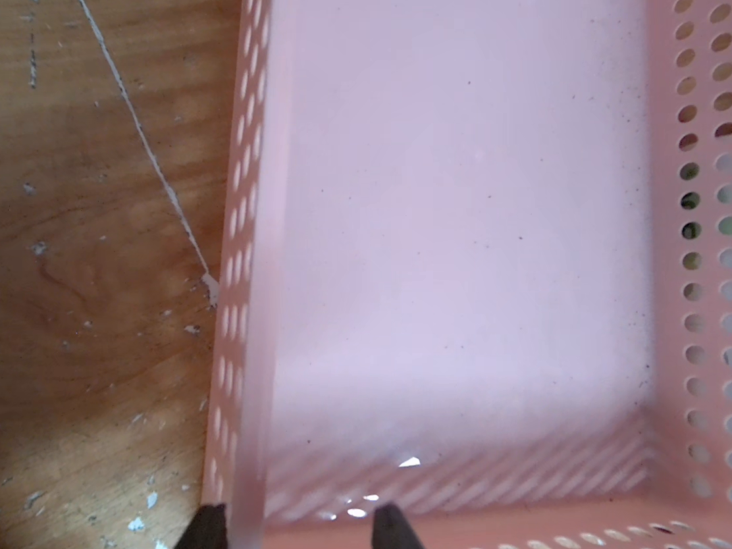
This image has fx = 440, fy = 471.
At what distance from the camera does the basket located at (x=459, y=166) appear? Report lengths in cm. 20.3 centimeters.
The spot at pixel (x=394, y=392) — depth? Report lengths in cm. Depth: 18.1 centimeters.
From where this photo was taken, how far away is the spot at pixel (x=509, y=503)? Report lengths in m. Looks like 0.208 meters.
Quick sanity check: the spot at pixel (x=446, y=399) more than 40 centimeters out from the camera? No
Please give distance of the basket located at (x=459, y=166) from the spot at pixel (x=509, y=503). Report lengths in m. About 0.140 meters, straight-line.
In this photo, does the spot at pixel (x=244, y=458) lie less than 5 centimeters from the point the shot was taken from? No
